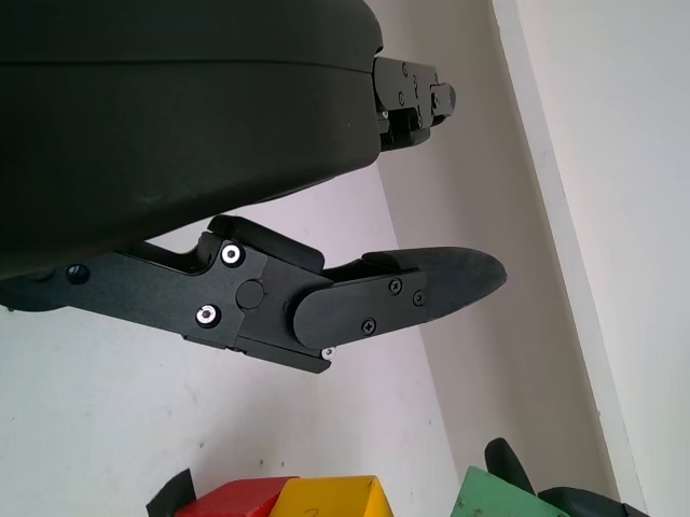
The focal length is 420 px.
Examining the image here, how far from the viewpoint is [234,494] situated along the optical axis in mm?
158

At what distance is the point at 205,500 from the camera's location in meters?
0.158
